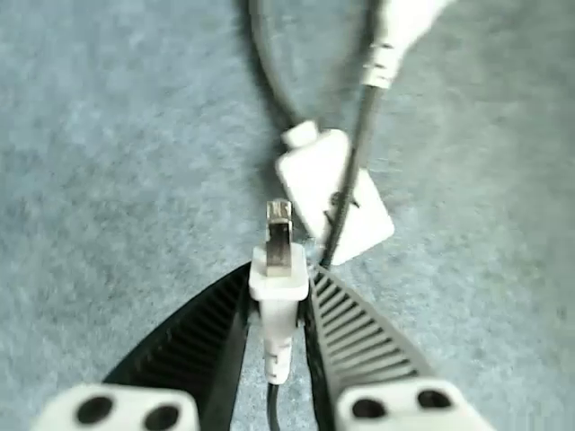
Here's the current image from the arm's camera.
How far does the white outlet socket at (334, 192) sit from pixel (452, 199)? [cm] 6.1 centimetres
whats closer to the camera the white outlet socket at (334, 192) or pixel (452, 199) the white outlet socket at (334, 192)
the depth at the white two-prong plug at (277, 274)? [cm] 11.1 centimetres
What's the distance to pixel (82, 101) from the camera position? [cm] 15.9 centimetres
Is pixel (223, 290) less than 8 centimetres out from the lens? no
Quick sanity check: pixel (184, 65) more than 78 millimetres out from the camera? yes
